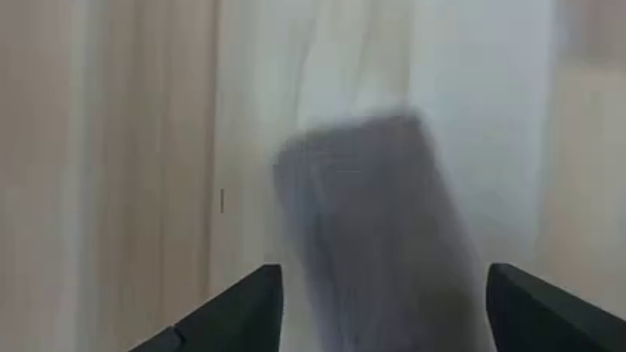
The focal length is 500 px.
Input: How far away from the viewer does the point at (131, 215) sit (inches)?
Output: ~5.3in.
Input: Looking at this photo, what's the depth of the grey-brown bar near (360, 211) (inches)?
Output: ~5.3in.
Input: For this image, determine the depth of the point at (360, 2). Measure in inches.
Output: ~5.6in.
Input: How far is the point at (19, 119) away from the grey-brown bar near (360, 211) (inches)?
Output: ~3.6in.
